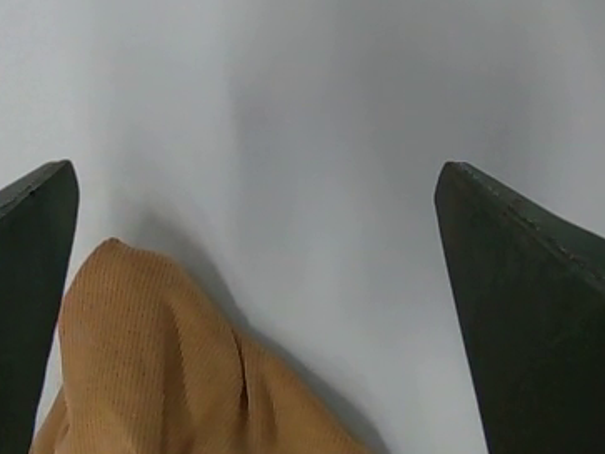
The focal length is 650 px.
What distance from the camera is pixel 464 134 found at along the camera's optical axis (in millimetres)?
218

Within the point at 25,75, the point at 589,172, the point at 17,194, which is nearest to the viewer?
the point at 17,194

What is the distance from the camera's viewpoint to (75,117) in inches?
10.33

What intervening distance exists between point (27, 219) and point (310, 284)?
0.131 m

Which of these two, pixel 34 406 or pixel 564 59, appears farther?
pixel 564 59

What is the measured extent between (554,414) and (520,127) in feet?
0.430

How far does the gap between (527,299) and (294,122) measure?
0.465 feet

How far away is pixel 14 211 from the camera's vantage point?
0.107 metres

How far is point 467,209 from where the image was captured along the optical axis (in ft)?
0.436

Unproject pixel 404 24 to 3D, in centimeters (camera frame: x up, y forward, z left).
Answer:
(6.8, 22.4, -3.4)

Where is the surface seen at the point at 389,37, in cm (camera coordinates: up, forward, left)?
(6.4, 22.5, -2.9)

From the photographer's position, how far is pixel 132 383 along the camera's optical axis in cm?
21.5

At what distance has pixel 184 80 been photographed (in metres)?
0.248

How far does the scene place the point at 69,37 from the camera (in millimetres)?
264

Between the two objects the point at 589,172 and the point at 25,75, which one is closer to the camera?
the point at 589,172

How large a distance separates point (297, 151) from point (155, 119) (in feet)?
0.194

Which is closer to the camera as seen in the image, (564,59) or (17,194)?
(17,194)

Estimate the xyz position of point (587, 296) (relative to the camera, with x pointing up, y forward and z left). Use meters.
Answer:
(-0.009, 0.090, -0.037)

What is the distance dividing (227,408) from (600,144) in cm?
14.7

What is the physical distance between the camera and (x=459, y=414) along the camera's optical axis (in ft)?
0.716

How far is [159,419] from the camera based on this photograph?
0.711 feet

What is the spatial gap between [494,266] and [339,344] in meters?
0.116

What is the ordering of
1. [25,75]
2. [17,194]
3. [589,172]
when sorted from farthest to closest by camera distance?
[25,75], [589,172], [17,194]
